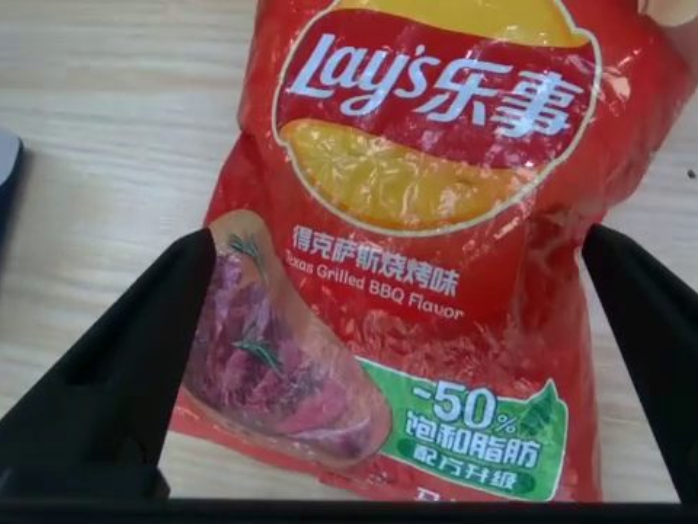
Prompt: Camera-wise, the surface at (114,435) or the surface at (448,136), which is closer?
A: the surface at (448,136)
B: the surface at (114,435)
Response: B: the surface at (114,435)

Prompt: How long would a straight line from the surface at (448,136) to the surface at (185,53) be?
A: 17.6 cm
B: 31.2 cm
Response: A: 17.6 cm

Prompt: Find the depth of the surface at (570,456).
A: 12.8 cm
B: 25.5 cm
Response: A: 12.8 cm

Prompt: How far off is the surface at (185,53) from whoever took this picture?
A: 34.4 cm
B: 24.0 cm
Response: B: 24.0 cm

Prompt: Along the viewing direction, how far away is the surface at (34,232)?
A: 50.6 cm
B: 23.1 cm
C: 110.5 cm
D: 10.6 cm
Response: B: 23.1 cm

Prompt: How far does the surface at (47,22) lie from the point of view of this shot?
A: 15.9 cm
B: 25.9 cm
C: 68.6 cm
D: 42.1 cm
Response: B: 25.9 cm

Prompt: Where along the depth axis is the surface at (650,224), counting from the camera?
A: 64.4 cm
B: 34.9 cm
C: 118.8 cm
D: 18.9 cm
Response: D: 18.9 cm

